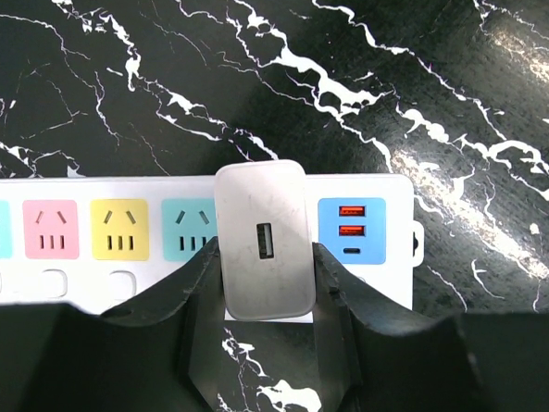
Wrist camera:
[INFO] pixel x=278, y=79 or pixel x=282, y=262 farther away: Pixel x=278, y=79.
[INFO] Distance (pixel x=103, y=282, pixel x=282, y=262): 0.126 m.
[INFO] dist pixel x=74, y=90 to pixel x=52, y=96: 0.016 m.
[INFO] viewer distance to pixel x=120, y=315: 0.073 m.
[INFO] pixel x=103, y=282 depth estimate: 0.198 m.
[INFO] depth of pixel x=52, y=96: 0.231 m.
